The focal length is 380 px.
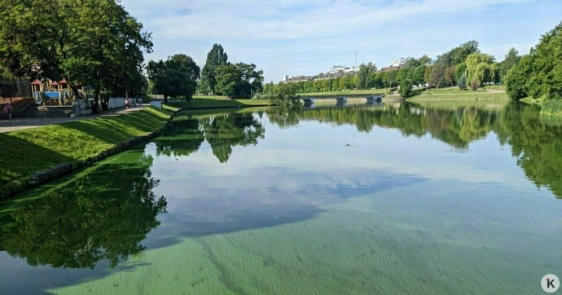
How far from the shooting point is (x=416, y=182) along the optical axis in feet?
45.2

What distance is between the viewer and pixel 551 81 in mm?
47969

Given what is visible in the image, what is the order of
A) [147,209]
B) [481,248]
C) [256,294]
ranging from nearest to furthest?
[256,294] → [481,248] → [147,209]

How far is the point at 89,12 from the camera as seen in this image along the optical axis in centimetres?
2989

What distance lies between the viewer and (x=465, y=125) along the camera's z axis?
1371 inches

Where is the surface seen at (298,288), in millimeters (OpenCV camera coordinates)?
(304, 2441, 6516)

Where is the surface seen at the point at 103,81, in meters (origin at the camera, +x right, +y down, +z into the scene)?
(-15.48, -5.80, 32.78)

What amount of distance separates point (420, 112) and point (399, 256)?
50.3 meters

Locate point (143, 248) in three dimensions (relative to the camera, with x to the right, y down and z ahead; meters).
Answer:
(-3.08, 2.28, 8.42)

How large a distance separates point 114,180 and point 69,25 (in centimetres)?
2001

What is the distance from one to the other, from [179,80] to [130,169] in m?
60.2

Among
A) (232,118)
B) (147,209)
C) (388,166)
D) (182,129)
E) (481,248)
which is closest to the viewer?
(481,248)

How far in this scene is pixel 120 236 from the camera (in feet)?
30.3

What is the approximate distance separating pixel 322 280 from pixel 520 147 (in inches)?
770

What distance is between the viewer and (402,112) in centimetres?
5591

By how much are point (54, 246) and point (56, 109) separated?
25670 millimetres

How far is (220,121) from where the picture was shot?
155 ft

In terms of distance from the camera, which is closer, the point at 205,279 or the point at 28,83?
the point at 205,279

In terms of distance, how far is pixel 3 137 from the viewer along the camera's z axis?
15.1 meters

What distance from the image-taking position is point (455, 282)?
21.8 feet

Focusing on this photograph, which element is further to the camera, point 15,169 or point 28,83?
point 28,83

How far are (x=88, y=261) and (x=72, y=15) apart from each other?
28.3m

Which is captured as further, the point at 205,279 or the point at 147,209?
the point at 147,209
